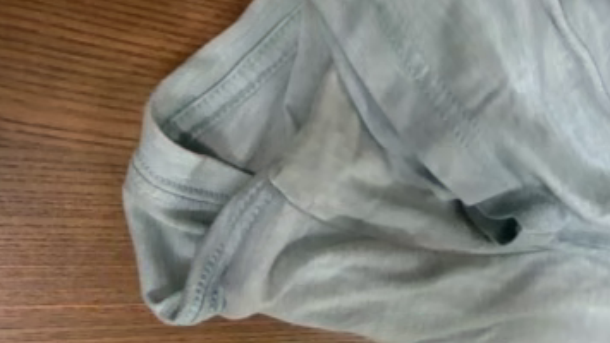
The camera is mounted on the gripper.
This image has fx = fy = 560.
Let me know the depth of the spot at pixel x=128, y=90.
The depth is 17.4 cm.
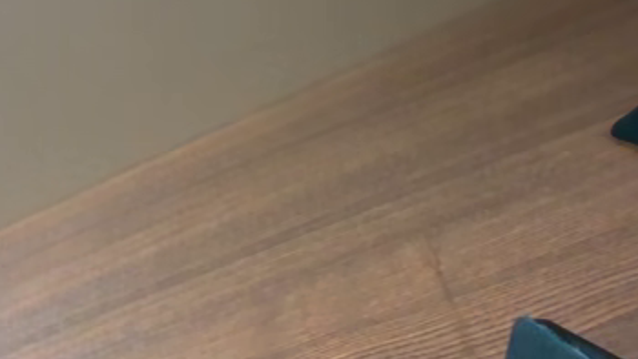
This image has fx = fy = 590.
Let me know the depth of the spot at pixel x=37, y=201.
The depth is 62.6 cm.
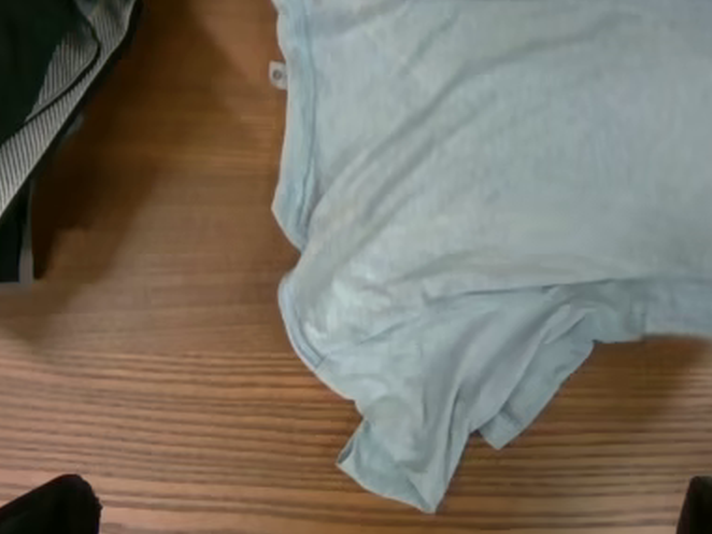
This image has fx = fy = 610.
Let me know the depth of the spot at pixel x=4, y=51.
The depth is 28.2 cm.
